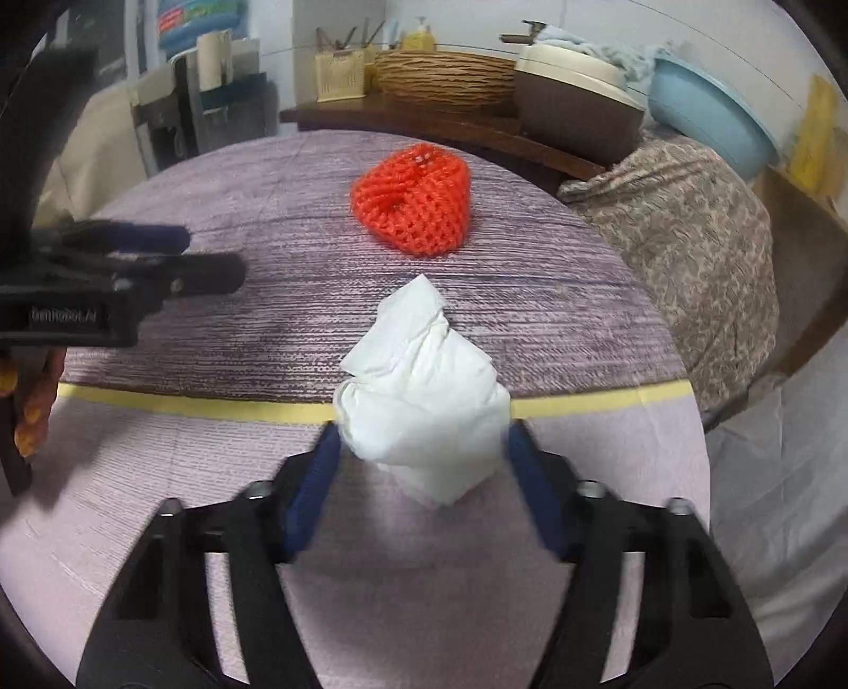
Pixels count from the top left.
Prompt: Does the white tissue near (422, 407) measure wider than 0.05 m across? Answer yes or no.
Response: yes

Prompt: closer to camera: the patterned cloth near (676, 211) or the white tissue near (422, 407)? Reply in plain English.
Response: It looks like the white tissue is nearer.

